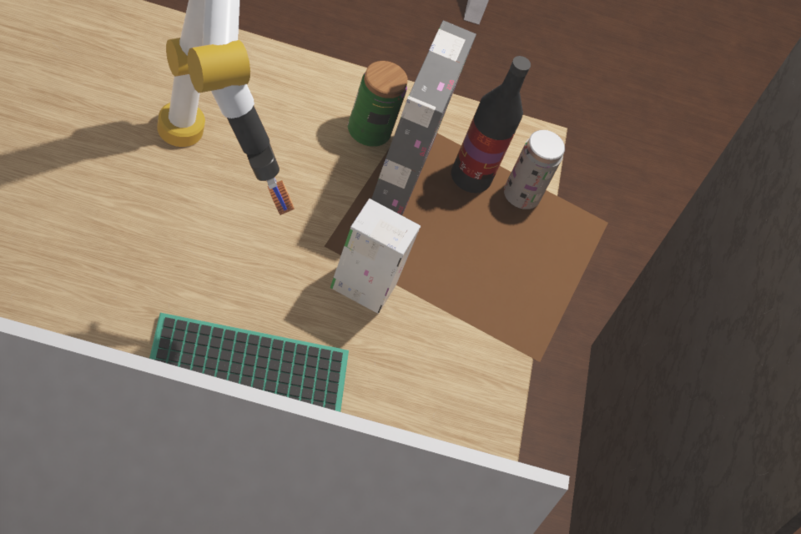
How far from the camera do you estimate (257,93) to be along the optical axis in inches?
95.32

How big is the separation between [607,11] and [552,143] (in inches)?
61.31

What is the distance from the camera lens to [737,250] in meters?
2.293

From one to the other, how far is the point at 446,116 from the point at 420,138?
0.350 m

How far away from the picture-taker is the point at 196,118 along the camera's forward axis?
7.591ft

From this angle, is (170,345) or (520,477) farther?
(170,345)

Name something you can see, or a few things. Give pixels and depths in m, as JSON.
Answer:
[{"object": "box", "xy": [374, 255], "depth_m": 2.113}, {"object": "jar", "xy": [377, 103], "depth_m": 2.312}]

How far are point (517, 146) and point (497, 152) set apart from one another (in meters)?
0.185

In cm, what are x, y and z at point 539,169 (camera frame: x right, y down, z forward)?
(23.6, -16.5, 231.4)

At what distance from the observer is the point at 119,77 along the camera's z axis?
2370 millimetres

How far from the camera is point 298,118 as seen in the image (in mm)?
2411

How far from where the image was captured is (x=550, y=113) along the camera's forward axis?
137.62 inches

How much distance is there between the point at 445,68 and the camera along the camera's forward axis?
84.65 inches

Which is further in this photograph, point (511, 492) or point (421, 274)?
point (421, 274)

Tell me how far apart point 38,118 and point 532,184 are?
0.843m

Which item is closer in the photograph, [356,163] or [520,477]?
[520,477]

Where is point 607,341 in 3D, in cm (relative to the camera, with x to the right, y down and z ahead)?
(45.3, 16.4, 298.7)

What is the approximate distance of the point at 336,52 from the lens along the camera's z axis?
3441 millimetres
